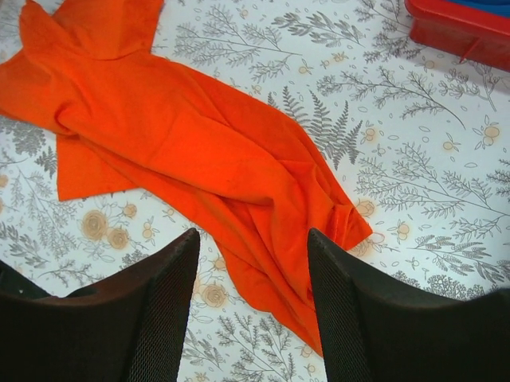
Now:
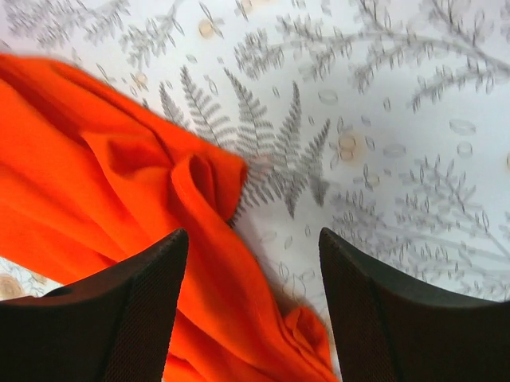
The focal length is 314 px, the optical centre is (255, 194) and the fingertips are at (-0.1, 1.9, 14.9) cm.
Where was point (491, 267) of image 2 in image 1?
[438, 199]
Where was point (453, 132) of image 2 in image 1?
[420, 131]
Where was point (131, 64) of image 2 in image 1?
[253, 80]
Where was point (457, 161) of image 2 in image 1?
[422, 145]
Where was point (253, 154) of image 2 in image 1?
[318, 134]
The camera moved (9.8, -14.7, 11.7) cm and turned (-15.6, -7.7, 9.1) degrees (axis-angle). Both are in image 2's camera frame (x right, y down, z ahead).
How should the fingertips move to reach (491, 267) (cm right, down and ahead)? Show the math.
Same point in image 1: (438, 199)
Lens distortion: small
With the camera's turn undone = (438, 199) rotated by (15.6, 7.7, -9.1) degrees = (502, 70)
Disparity in y = 70 - 267 = -197 px
Pixels from centre = 70 - 194 = -124 px
Depth = (focal length * move down - pixels from centre * move ahead) / disparity = (314 * (-14.7) - (-124) * 11.7) / (-197) = (-4615.8 - (-1450.8)) / (-197) = -3165 / (-197) = 16.1 cm
Right of the camera ~ 12.3 cm
Down from the camera ~ 3.8 cm
From the fingertips = (right, down, depth) - fingertips = (12.3, 3.8, 16.1) - (-0.1, 1.9, 14.9) = (12.4, 1.9, 1.2) cm
Between the fingers? no
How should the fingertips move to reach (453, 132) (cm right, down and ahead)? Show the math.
Same point in image 1: (420, 131)
Lens distortion: small
With the camera's turn undone = (420, 131) rotated by (15.6, 7.7, -9.1) degrees = (480, -12)
Disparity in y = -12 - 132 = -144 px
Pixels from centre = -12 - 194 = -206 px
Depth = (focal length * move down - pixels from centre * move ahead) / disparity = (314 * (-14.7) - (-206) * 11.7) / (-144) = (-4615.8 - (-2410.2)) / (-144) = -2205.6 / (-144) = 15.3 cm
Right of the camera ~ 9.8 cm
Down from the camera ~ -3.1 cm
From the fingertips = (right, down, depth) - fingertips = (9.8, -3.1, 15.3) - (-0.1, 1.9, 14.9) = (9.9, -5.0, 0.4) cm
Between the fingers? no
